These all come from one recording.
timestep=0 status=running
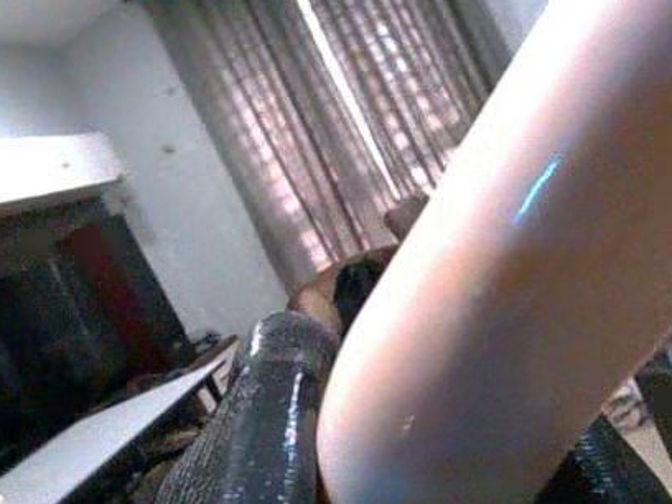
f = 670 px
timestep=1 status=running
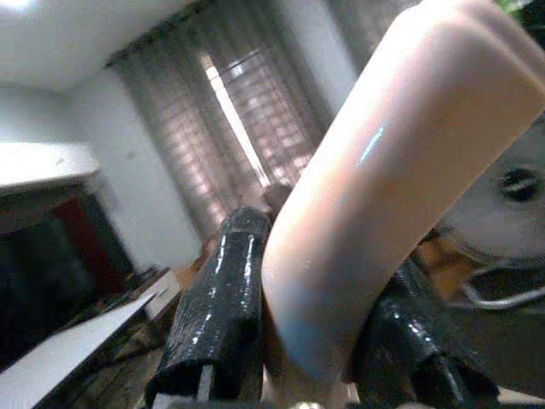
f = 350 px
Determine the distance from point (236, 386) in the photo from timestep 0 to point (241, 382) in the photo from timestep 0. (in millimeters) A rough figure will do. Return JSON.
{"result_mm": 1}
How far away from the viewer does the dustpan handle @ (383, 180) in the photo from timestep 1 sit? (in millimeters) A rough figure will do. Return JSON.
{"result_mm": 56}
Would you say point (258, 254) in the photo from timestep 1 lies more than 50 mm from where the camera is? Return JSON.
{"result": true}
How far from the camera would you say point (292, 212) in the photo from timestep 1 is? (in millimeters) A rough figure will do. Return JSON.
{"result_mm": 63}
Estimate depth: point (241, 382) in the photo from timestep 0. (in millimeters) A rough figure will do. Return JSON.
{"result_mm": 72}
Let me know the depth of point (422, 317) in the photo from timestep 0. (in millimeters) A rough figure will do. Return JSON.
{"result_mm": 57}
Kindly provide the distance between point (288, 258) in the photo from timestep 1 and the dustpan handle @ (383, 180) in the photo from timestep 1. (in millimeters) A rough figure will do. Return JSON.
{"result_mm": 21}
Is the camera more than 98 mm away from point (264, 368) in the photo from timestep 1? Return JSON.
{"result": false}
